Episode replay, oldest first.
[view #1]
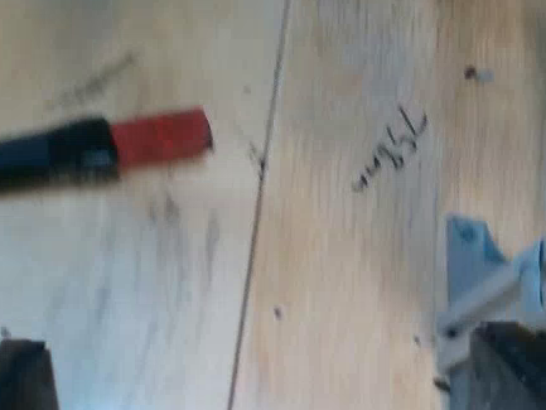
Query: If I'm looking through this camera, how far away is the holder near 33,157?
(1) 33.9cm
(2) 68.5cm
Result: 1
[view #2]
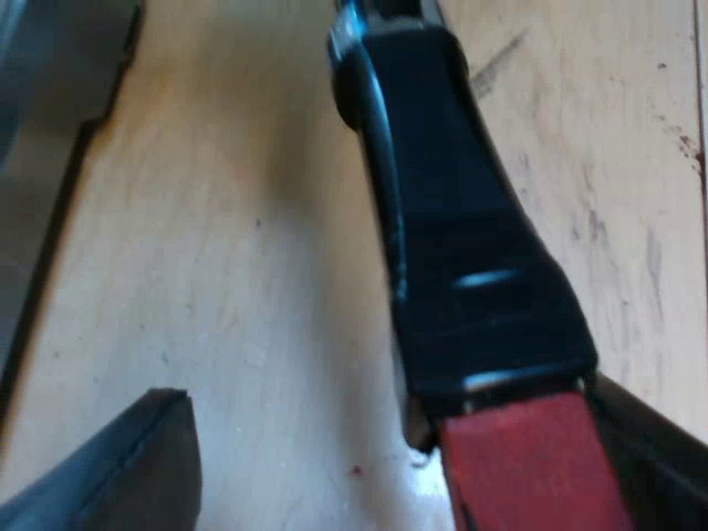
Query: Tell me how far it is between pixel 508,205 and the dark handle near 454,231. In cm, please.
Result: 1.0cm
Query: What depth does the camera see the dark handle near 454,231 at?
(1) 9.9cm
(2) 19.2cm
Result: 1
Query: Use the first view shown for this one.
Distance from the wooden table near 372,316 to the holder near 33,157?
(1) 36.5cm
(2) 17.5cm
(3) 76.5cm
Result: 2
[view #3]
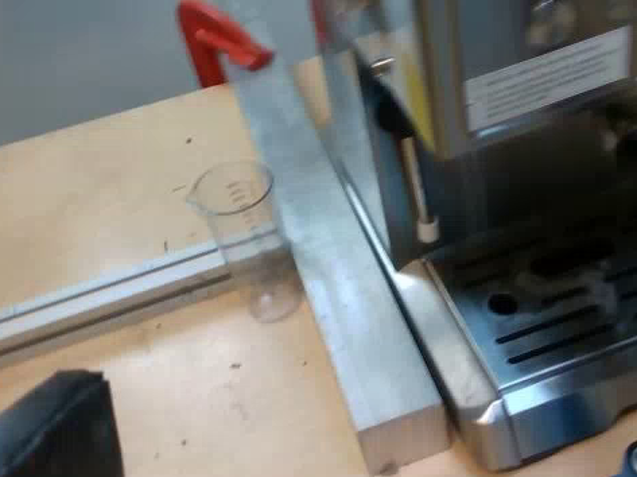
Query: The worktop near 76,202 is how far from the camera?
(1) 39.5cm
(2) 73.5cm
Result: 2
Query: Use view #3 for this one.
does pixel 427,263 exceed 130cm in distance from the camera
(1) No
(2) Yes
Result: 1
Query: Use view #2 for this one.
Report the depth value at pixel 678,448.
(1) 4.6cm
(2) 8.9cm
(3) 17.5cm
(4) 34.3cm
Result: 2
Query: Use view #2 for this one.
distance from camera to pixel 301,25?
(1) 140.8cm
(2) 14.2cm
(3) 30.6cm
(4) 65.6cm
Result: 3
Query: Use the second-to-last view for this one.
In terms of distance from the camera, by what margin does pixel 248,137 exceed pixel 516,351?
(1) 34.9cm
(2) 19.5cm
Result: 2
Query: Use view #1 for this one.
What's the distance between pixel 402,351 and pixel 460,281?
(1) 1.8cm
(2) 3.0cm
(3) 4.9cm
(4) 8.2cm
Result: 3
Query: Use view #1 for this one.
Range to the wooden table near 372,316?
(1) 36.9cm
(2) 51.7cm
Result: 1
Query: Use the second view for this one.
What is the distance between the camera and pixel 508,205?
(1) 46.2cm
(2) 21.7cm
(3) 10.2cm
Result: 3
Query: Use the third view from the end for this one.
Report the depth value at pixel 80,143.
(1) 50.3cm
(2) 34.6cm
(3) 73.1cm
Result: 2
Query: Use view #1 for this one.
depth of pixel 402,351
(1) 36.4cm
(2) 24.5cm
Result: 1
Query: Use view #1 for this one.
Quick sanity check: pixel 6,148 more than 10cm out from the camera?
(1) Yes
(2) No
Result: 1
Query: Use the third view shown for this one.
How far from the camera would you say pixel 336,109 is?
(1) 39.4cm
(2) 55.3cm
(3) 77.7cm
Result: 2
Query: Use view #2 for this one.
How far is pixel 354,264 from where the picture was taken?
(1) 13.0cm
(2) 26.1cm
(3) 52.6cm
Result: 2
